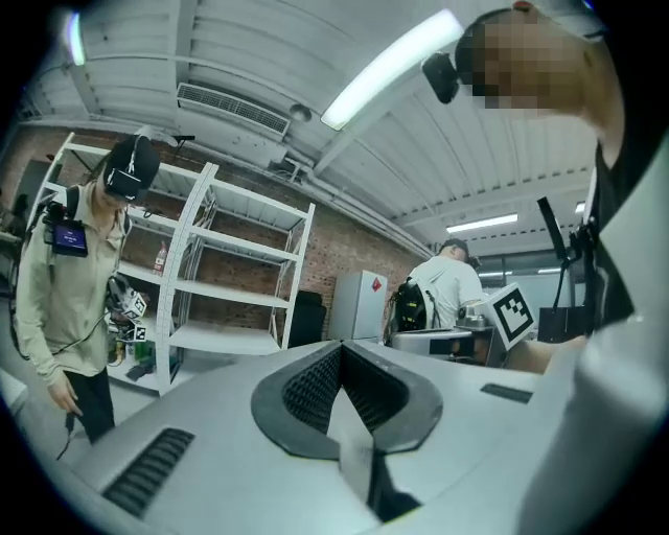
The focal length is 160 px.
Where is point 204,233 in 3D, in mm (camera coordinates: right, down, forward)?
(-984, -240, 957)

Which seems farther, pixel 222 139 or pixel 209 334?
pixel 222 139

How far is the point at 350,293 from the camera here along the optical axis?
2.004 m

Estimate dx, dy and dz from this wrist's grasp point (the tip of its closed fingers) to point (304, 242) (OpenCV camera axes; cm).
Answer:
(-30.7, -26.5, 132.2)

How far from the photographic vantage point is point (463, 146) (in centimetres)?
122.9

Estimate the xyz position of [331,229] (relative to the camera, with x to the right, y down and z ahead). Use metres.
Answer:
(-0.081, -0.580, 2.461)

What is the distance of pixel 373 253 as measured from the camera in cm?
297.5

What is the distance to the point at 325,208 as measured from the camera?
2.420m

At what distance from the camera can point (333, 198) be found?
2.154 meters

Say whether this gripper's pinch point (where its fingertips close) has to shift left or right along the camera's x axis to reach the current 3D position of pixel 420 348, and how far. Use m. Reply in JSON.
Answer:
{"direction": "right", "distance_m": 0.096}

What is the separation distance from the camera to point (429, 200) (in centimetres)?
233.6

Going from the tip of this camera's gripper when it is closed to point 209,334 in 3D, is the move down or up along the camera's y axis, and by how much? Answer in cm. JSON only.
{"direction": "down", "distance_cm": 55.6}

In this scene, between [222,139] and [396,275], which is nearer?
[222,139]

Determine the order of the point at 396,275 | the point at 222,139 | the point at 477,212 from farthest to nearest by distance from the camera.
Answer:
1. the point at 396,275
2. the point at 477,212
3. the point at 222,139

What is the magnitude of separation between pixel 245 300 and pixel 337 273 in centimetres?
153.4

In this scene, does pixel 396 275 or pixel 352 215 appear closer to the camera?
pixel 352 215

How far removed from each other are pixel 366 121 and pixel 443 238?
3559 mm

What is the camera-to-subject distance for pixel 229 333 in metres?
1.284

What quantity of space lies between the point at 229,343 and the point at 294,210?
1.299m

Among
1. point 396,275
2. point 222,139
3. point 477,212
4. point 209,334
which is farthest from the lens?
point 396,275

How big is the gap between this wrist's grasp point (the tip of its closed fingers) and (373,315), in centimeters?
203.2

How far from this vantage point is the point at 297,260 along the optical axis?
1381 millimetres

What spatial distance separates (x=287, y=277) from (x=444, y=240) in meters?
3.955

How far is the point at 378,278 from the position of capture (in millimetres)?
2071

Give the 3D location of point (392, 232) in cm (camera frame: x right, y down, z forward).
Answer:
(108.4, -65.2, 295.1)

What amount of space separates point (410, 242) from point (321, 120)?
2.905 meters

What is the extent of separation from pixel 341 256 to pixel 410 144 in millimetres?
1814
